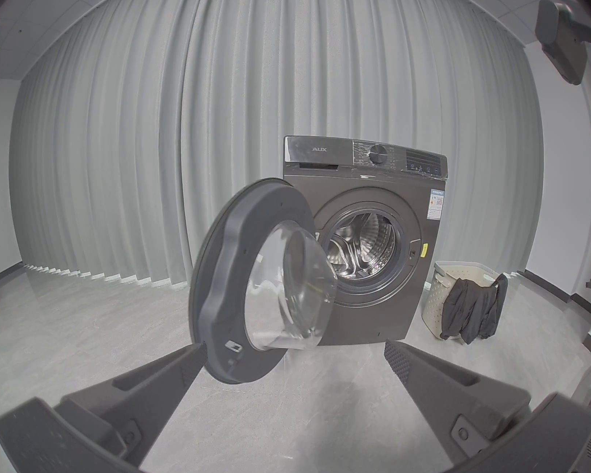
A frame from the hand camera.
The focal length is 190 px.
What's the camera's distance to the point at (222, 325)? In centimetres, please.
24.1 cm

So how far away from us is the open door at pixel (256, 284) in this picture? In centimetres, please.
30.3 cm

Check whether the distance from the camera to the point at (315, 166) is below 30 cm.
No

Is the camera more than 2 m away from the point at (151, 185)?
No

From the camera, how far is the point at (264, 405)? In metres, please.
0.495 m

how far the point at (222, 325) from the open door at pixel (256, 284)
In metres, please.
0.087 m

